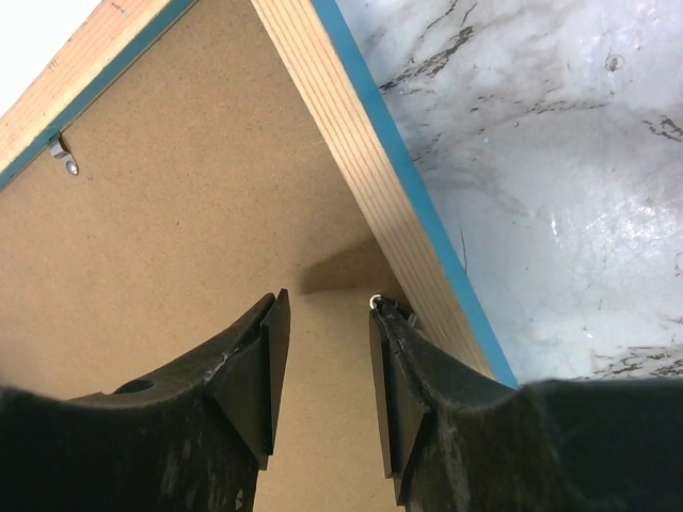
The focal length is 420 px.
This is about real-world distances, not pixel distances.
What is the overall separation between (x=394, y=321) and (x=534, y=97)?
0.07m

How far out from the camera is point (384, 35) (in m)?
0.12

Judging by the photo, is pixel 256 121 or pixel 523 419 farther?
pixel 256 121

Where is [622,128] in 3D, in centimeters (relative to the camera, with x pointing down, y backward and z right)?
(-3.6, -11.3, 7.6)

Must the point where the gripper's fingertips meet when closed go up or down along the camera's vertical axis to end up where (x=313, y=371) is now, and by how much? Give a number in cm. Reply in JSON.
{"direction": "down", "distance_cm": 2.8}

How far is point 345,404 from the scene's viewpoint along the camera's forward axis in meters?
0.18

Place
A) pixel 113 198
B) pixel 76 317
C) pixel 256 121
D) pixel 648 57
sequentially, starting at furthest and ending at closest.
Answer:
1. pixel 76 317
2. pixel 113 198
3. pixel 256 121
4. pixel 648 57

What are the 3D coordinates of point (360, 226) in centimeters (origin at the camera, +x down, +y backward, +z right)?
(-1.1, -14.1, 0.5)

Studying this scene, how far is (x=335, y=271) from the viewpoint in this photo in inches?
5.99

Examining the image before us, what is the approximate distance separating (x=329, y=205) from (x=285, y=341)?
5.6 centimetres

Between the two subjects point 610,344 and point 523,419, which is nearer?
point 523,419

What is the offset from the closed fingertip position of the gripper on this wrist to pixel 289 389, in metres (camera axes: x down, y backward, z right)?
(0.039, -0.037, -0.019)

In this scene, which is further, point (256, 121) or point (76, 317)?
point (76, 317)

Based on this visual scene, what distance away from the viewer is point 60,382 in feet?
0.83

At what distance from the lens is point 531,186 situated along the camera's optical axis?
127 mm

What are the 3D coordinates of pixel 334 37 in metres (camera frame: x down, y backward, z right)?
(-0.061, -0.114, -0.003)

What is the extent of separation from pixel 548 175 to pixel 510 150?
0.043 feet

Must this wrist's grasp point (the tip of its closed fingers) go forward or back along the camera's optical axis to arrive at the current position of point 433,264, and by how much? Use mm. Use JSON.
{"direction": "back", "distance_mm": 21}

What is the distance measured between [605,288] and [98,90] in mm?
187

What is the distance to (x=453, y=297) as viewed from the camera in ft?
0.43

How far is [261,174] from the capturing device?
14.5cm

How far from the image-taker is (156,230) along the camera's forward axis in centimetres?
17.3

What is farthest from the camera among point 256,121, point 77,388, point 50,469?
point 77,388

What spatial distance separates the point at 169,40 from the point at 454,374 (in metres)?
0.13

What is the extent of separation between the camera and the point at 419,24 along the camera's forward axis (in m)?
0.12

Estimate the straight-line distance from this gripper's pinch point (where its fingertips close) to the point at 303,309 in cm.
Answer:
1.9

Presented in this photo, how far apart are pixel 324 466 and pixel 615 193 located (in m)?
0.17
